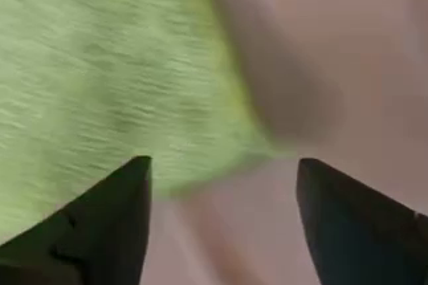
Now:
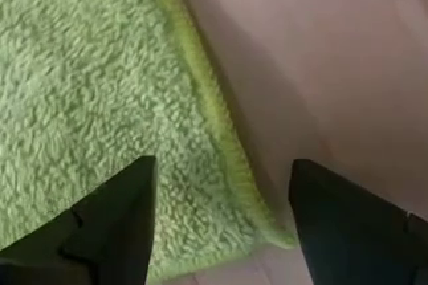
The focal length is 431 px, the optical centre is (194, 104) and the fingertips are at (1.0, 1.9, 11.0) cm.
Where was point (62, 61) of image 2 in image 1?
[88, 10]
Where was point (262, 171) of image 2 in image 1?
[256, 96]
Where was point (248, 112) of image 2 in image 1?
[244, 49]
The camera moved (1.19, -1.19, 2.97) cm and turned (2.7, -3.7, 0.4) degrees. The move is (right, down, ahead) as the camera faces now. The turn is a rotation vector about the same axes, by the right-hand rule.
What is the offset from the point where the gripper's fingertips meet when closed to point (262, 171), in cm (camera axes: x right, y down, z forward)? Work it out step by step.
In image 1: (256, 96)
Lens distortion: small
Without the rotation = (256, 96) rotated by (-2.7, 3.7, -0.4) degrees = (285, 116)
Disparity in y = 116 - 171 = -55 px
Pixels from centre = 116 - 104 = 12 px
Depth = (focal length * move down - pixels from centre * move ahead) / disparity = (431 * (-1.19) - 12 * 2.97) / (-55) = (-512.89 - 35.64) / (-55) = -548.53 / (-55) = 10.0 cm
Right of the camera = (x - centre x) * depth / focal length = (262 - 194) * 10.0 / 431 = 1.6 cm
Down from the camera = (y - centre y) * depth / focal length = (171 - 104) * 10.0 / 431 = 1.6 cm
From the fingertips = (right, down, depth) - fingertips = (1.6, 1.6, 10.0) - (1.0, 1.9, 11.0) = (0.6, -0.3, -1.0) cm
Between the fingers? yes
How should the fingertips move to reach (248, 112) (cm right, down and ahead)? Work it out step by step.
In image 1: (244, 49)
Lens distortion: small
Without the rotation = (244, 49) rotated by (-2.7, 3.7, -0.4) degrees = (272, 69)
Disparity in y = 69 - 112 = -43 px
Pixels from centre = 69 - 104 = -35 px
Depth = (focal length * move down - pixels from centre * move ahead) / disparity = (431 * (-1.19) - (-35) * 2.97) / (-43) = (-512.89 - (-103.95)) / (-43) = -408.94 / (-43) = 9.5 cm
Right of the camera = (x - centre x) * depth / focal length = (248 - 194) * 9.5 / 431 = 1.2 cm
Down from the camera = (y - centre y) * depth / focal length = (112 - 104) * 9.5 / 431 = 0.2 cm
From the fingertips = (right, down, depth) - fingertips = (1.2, 0.2, 9.5) - (1.0, 1.9, 11.0) = (0.2, -1.7, -1.5) cm
Between the fingers? no
